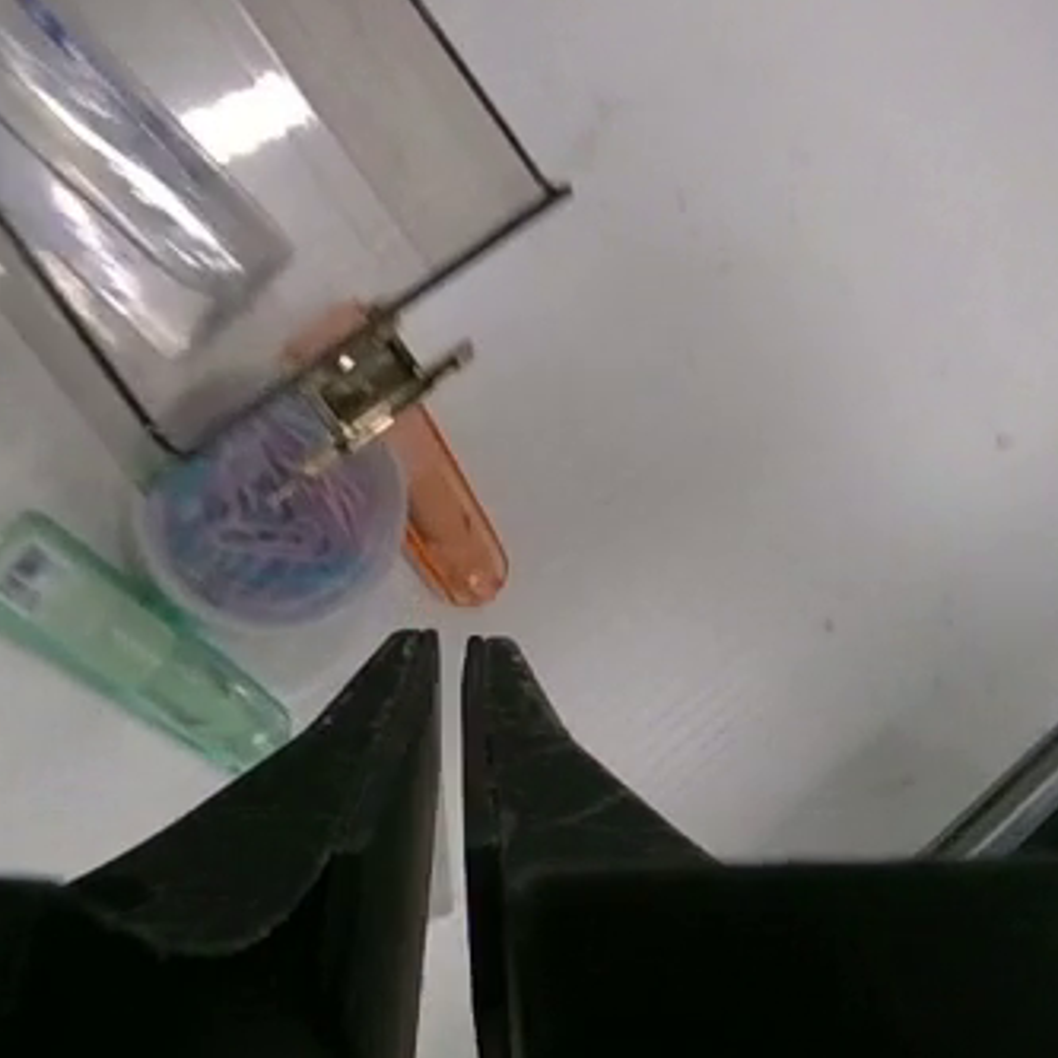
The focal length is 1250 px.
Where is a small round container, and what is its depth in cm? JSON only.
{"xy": [252, 544], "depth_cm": 27.4}
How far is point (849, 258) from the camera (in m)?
0.39
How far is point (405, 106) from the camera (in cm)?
34.4
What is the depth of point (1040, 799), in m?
0.39
